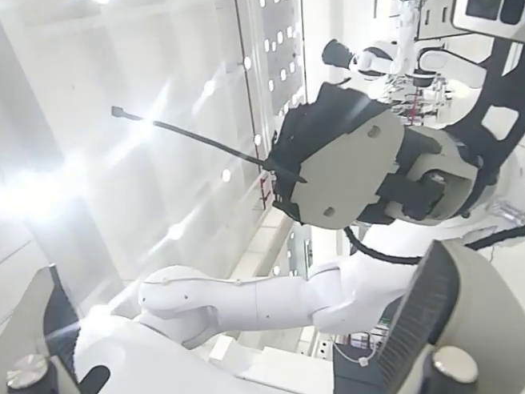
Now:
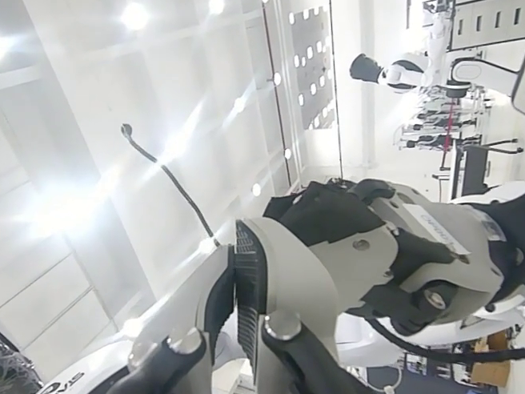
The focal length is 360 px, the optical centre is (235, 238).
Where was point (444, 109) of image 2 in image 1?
[408, 99]
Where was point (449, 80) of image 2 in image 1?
[416, 69]
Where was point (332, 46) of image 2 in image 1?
[302, 32]
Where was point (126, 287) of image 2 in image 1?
[93, 273]
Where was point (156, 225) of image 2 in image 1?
[124, 210]
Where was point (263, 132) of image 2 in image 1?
[233, 117]
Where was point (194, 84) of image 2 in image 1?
[162, 65]
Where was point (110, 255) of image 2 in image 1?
[76, 241]
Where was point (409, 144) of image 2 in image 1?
hidden
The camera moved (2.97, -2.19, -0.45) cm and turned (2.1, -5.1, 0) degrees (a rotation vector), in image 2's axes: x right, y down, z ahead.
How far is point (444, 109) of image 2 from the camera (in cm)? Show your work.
In image 1: (408, 99)
Lens distortion: small
Without the rotation = (408, 99) rotated by (-2.1, 5.1, 0) degrees = (447, 108)
Parallax in x = 447 − 444 = 3 px, too small to triangulate
Estimated depth ≈ 512.3 cm
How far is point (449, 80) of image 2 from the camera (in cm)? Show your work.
In image 1: (416, 69)
Lens distortion: small
Without the rotation = (416, 69) rotated by (-2.1, 5.1, 0) degrees = (455, 77)
Parallax in x = 455 − 449 = 6 px, too small to triangulate
Estimated depth ≈ 254.3 cm
